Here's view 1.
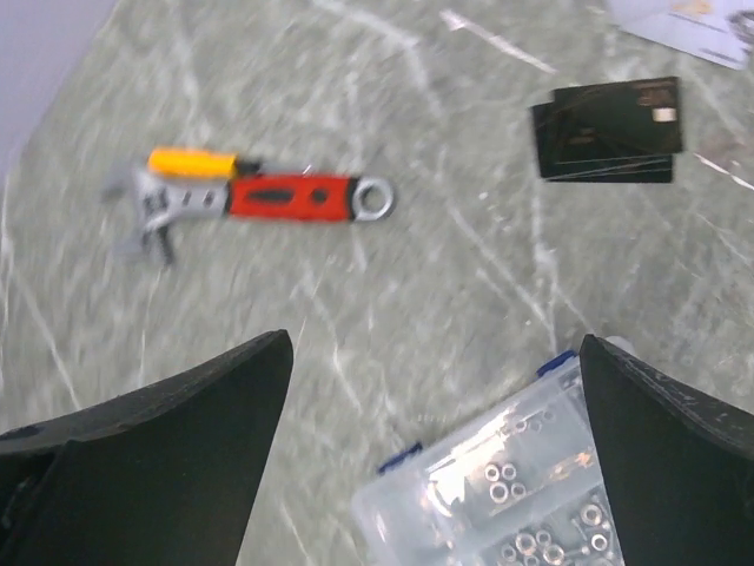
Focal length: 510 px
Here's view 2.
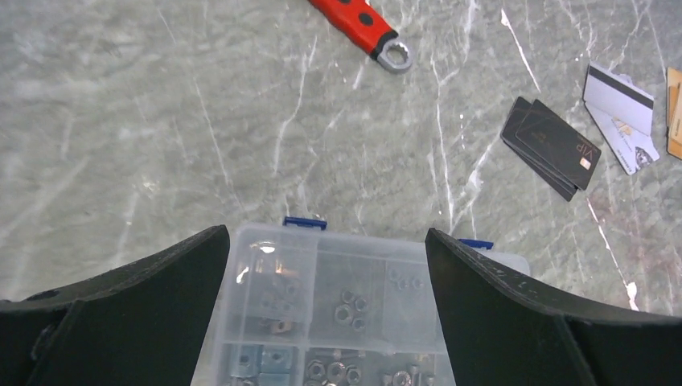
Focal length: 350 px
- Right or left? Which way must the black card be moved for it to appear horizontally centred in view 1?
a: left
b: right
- a: left
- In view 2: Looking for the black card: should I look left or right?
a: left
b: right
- b: right
